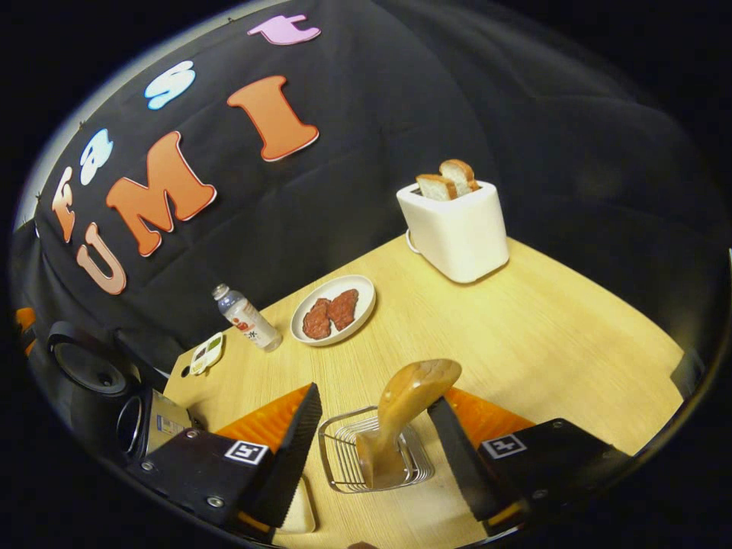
the spot at [177, 179] distance to camera ... 47 cm
the white toaster at [458, 229] z distance from camera ... 32 cm
the plate at [338, 288] depth ... 56 cm
foreground pick, the small bottle at [247, 316] vs the wooden table at [548, 335] ... the wooden table
the spot at [502, 235] z-depth ... 33 cm
est. distance the small bottle at [247, 316] to the small card at [207, 354] ... 33 cm
more distant of the spot at [351, 99] / the spot at [194, 251] ... the spot at [194, 251]
depth reading for the small card at [207, 354] ... 59 cm
